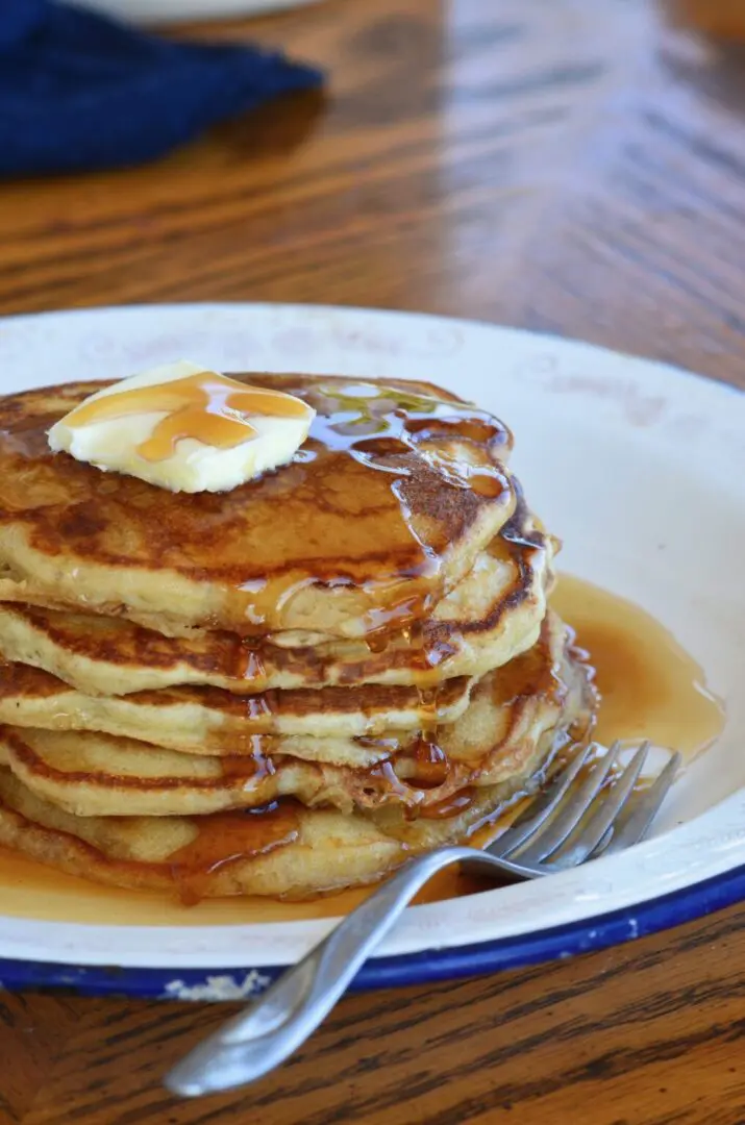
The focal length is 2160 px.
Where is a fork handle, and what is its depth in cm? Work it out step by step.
Location: (305, 989)
Opposite edges: (181, 1095), (467, 847)
Span in pixels = √((467 - 181)² + (1095 - 847)²) = 379 px
True span ≈ 7.5 cm
Distance from the camera = focal length · true span / span in pixels = 2160 · 7.5 / 379 = 42.7 cm
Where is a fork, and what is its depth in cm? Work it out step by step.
Location: (350, 945)
Opposite edges: (166, 1084), (678, 756)
Span in pixels = √((678 - 166)² + (1084 - 756)²) = 608 px
True span ≈ 12.8 cm
Distance from the camera = focal length · true span / span in pixels = 2160 · 12.8 / 608 = 45.5 cm
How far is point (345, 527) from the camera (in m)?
0.503
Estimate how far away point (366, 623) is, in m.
0.494
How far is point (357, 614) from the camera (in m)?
0.493
